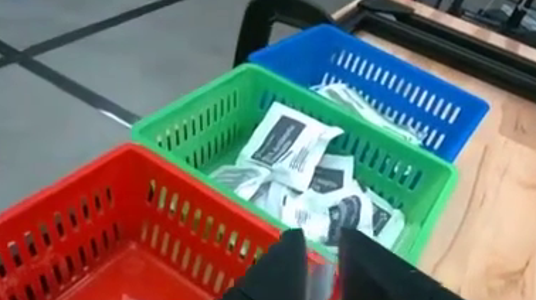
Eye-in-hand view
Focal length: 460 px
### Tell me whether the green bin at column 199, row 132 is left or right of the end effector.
left

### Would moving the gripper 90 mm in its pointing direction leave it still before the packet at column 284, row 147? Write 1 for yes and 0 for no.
1

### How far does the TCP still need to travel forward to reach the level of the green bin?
approximately 175 mm

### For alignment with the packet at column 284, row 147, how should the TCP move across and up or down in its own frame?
left: 10 mm, down: 28 mm

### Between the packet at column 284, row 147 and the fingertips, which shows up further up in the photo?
the packet at column 284, row 147

